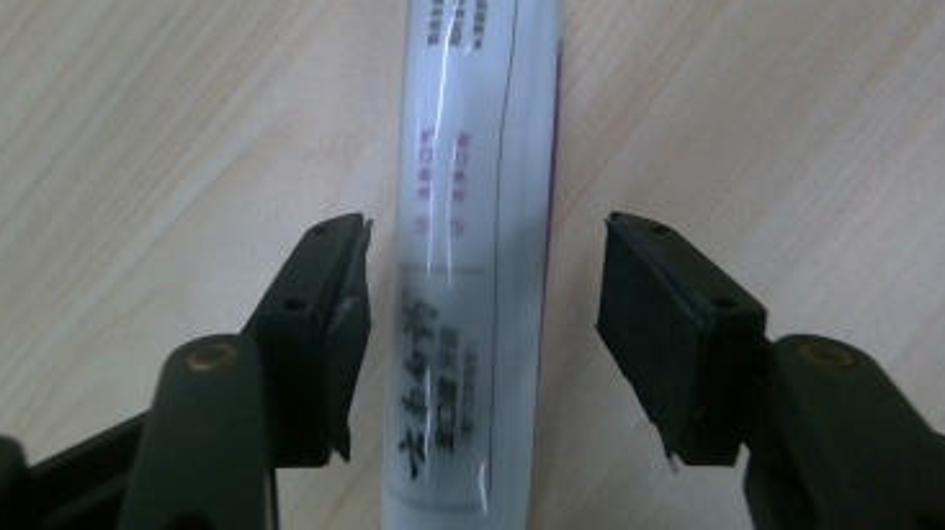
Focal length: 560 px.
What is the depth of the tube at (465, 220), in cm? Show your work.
Real size ≈ 3.1 cm
Edge pixels: (396, 217), (548, 225)
Size in pixels = √((548 − 396)² + (225 − 217)²) = 152 px
Depth = focal length × real size / size in pixels = 560 × 3.1 / 152 = 11.4 cm
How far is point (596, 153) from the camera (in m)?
0.132
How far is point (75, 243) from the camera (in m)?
0.134
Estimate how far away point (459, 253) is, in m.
0.106
